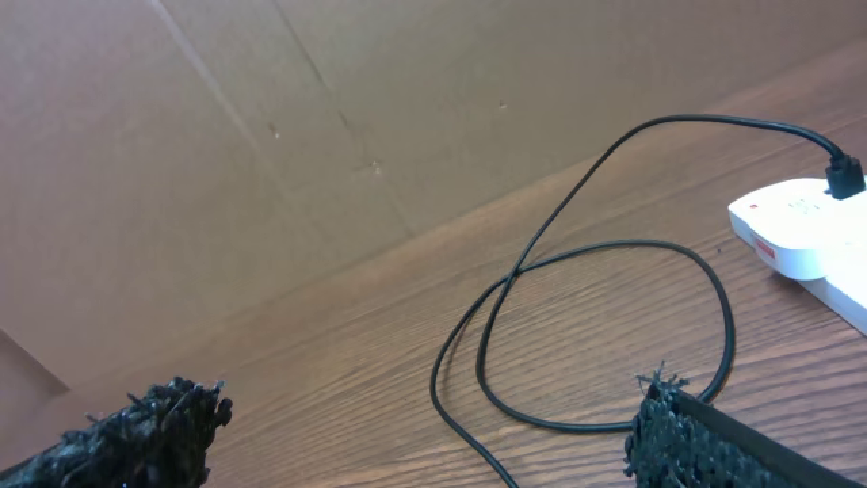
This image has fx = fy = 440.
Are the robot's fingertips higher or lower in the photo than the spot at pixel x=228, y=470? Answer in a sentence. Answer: The robot's fingertips are higher in the photo.
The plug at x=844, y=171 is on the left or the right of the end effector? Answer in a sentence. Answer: In the photo, the plug at x=844, y=171 is found to the right of the gripper.
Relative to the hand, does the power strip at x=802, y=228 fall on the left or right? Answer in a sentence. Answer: With respect to the fingers, the power strip at x=802, y=228 is located on the right.
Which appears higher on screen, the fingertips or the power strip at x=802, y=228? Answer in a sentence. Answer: The power strip at x=802, y=228 is higher in the photo.
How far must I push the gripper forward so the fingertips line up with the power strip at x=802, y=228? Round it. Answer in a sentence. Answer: Only counting the approach direction, the power strip at x=802, y=228 is forward of the fingertip plane by 16 centimetres.
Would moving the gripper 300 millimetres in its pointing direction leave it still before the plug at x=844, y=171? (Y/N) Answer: N
